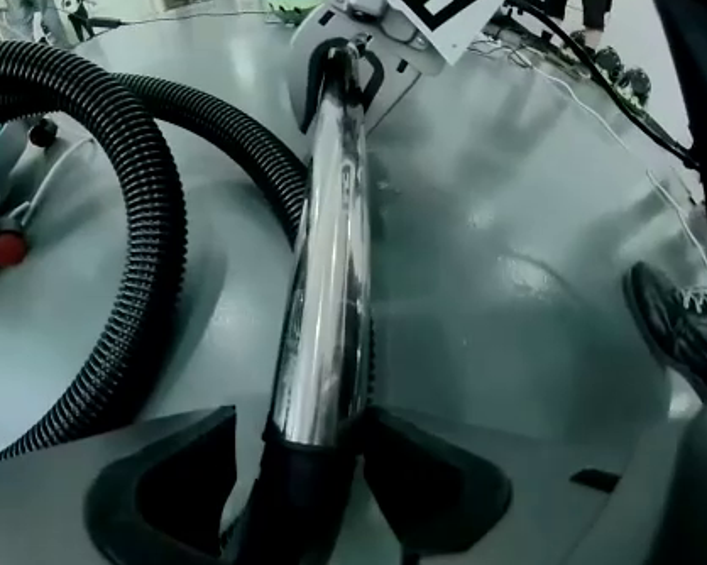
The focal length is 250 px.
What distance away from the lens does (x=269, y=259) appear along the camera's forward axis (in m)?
0.19

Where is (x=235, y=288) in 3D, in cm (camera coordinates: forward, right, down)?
(17.4, -8.6, 0.4)

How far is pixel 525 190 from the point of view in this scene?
297 millimetres

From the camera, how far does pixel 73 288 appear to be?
0.464ft

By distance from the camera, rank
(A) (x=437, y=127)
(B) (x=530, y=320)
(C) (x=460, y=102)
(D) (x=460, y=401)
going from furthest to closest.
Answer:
(C) (x=460, y=102)
(A) (x=437, y=127)
(B) (x=530, y=320)
(D) (x=460, y=401)

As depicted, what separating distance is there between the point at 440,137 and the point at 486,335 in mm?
265

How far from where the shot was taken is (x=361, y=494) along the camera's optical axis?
0.13 metres

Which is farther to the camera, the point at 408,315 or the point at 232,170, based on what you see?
the point at 232,170

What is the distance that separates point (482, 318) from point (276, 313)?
15.9 centimetres

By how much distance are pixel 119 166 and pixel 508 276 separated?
0.977 ft

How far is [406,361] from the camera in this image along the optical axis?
173 mm

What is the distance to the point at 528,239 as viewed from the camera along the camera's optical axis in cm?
25.4

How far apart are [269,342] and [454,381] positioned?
130 mm

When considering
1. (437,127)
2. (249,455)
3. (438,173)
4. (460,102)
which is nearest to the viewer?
(249,455)

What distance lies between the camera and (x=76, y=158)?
0.21 meters

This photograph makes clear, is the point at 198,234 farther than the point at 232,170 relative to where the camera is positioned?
No

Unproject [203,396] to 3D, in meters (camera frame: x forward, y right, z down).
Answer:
(0.137, -0.093, 0.075)

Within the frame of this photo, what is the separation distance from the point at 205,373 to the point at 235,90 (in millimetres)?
426

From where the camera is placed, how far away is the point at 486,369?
0.590 ft

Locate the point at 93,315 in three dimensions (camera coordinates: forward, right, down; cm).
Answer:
(13.8, -20.4, 2.7)

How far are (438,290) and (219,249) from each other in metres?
0.18

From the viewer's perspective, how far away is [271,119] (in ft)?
0.94

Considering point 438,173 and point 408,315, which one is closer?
point 408,315
